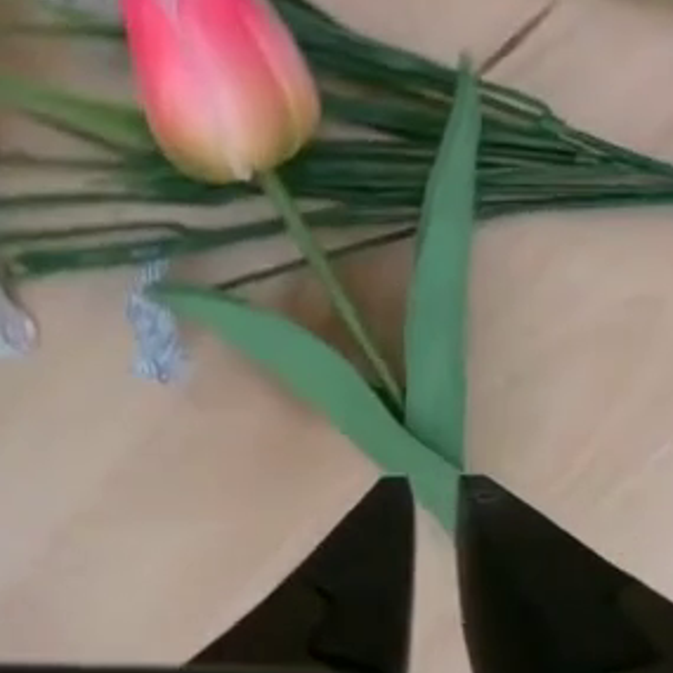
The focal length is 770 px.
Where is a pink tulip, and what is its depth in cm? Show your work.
Location: (218, 62)
Edges: (138, 103), (286, 29)
Apparent size = √((286 − 138)² + (103 − 29)²) = 165 px
Actual size ≈ 3.5 cm
Depth = focal length × actual size / apparent size = 770 × 3.5 / 165 = 16.3 cm
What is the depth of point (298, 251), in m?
0.197
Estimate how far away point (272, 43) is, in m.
0.156
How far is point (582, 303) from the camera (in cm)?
20.2
